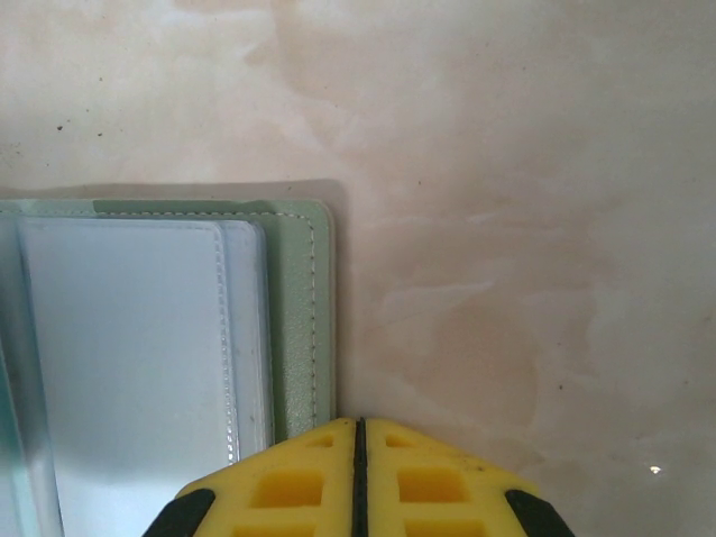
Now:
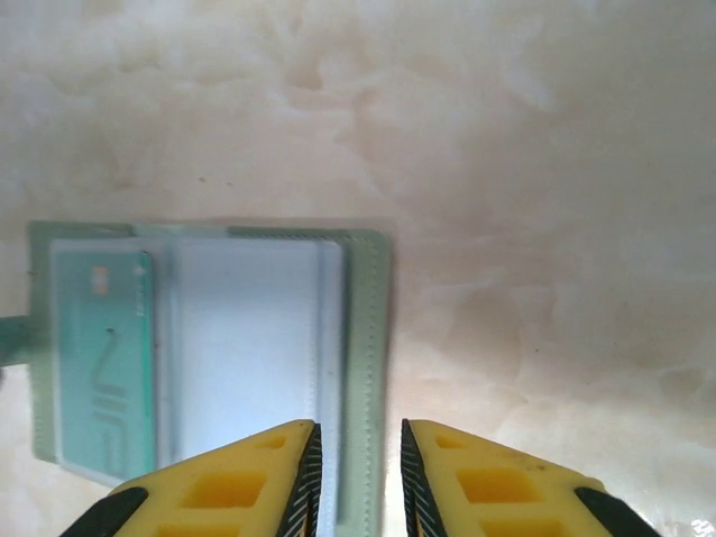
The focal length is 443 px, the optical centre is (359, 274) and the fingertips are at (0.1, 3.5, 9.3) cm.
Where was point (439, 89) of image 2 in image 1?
out of view
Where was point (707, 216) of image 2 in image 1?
out of view
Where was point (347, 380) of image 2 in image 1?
[279, 407]
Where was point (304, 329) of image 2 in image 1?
[211, 348]
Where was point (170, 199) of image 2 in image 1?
[18, 158]
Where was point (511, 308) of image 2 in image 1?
[522, 324]
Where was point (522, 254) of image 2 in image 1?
[542, 241]
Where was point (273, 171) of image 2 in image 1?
[157, 113]
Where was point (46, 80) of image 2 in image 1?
out of view
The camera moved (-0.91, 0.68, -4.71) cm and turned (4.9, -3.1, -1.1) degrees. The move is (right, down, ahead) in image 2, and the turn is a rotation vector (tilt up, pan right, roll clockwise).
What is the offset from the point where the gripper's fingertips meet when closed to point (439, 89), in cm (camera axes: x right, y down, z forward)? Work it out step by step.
Match in image 1: out of view, so can't triangulate
Estimated depth ~ 12.7 cm
Right of the camera = (x - centre x) * depth / focal length = (439 - 359) * 12.7 / 443 = 2.3 cm
Down from the camera = (y - centre y) * depth / focal length = (89 - 274) * 12.7 / 443 = -5.3 cm
Offset = (right, down, depth) - fingertips = (2.3, -5.3, 12.7) - (0.1, 3.5, 9.3) = (2.2, -8.8, 3.4) cm
Between the fingers? no
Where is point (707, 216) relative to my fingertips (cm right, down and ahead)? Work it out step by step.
Match in image 1: out of view, so can't triangulate
Estimated depth ~ 10.7 cm
Right of the camera = (x - centre x) * depth / focal length = (707 - 359) * 10.7 / 443 = 8.4 cm
Down from the camera = (y - centre y) * depth / focal length = (216 - 274) * 10.7 / 443 = -1.4 cm
Offset = (right, down, depth) - fingertips = (8.4, -1.4, 10.7) - (0.1, 3.5, 9.3) = (8.3, -4.9, 1.4) cm
Between the fingers? no
